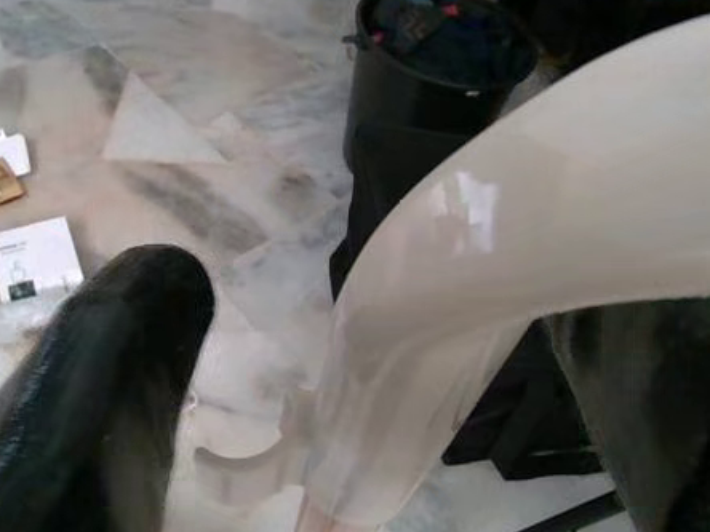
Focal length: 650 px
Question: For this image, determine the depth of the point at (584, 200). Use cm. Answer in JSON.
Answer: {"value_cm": 7.2}

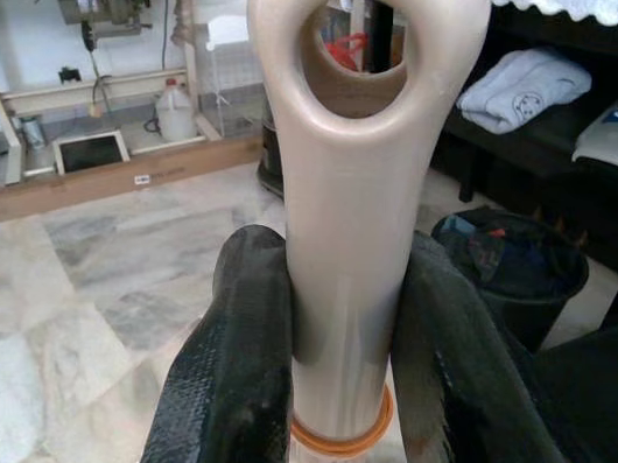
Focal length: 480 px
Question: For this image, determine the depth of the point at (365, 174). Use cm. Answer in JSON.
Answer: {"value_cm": 6.5}

